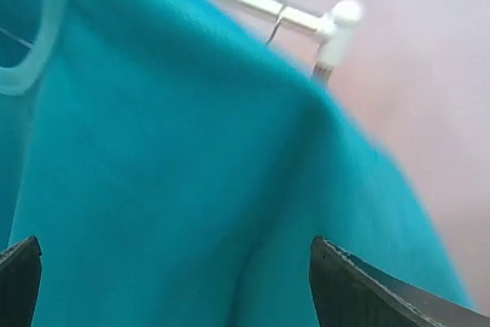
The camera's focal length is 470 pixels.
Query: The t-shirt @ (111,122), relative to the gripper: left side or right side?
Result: left
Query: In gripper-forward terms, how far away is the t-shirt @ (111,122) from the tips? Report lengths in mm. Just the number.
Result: 71
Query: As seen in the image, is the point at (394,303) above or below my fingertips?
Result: below
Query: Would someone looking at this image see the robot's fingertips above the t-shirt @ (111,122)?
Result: no
